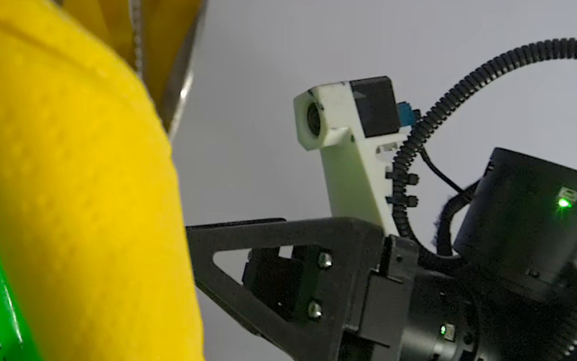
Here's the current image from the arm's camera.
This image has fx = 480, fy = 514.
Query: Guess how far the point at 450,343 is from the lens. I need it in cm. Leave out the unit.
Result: 26
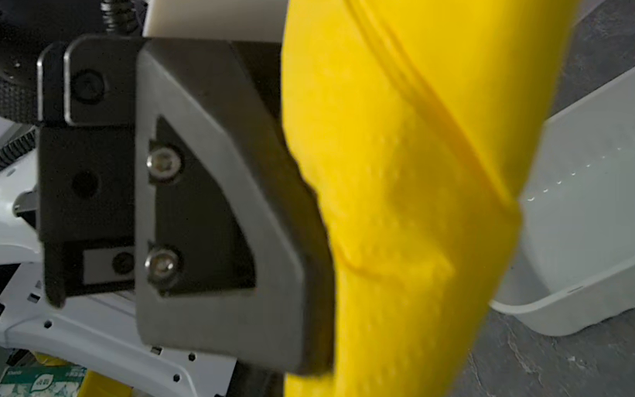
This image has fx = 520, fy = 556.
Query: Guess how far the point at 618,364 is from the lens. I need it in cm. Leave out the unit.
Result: 41
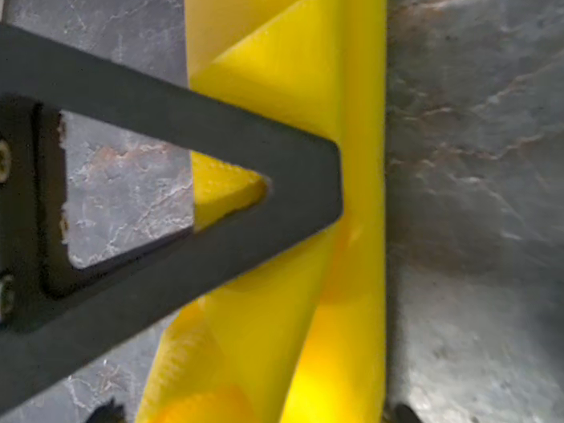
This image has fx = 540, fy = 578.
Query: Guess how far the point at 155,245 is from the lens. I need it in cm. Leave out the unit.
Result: 11
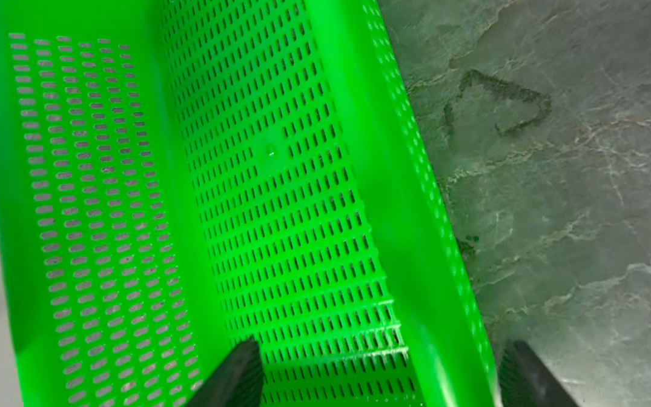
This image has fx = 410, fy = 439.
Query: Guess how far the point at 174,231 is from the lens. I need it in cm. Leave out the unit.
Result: 31
